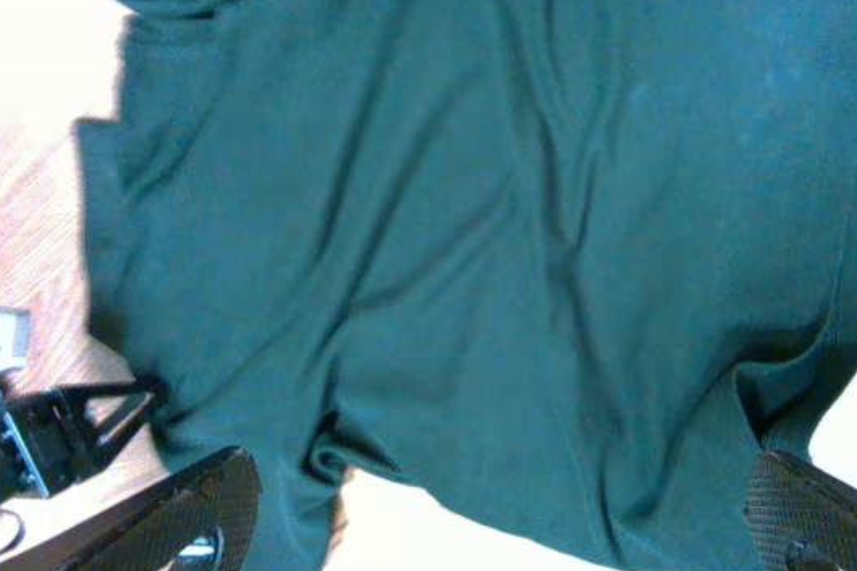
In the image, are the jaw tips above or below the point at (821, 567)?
above
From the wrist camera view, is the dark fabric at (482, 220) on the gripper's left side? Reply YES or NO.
YES
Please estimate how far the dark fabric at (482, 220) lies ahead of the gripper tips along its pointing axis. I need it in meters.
0.223 meters
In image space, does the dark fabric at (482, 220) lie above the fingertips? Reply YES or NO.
YES
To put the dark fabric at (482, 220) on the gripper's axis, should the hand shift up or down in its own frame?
down
